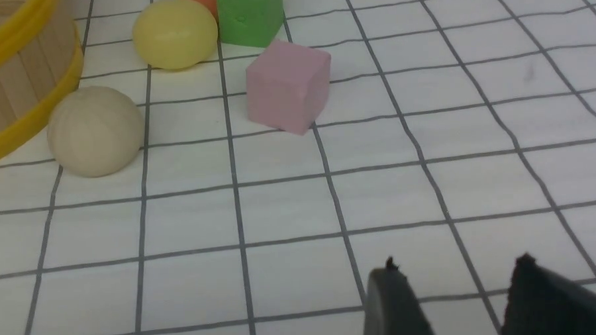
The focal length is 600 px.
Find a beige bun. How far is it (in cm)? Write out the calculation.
Position in the image: (94, 130)
Edges: (47, 131), (144, 131)
Size in the image = 144 − 47 = 97 px
True size ≈ 5.0 cm
Depth = focal length × true size ÷ size in the image = 600 × 5.0 ÷ 97 = 30.9 cm
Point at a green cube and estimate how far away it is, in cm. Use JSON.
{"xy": [251, 8], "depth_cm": 38.0}
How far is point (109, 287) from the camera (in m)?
0.270
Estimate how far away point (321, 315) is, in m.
0.246
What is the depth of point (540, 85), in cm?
33.0
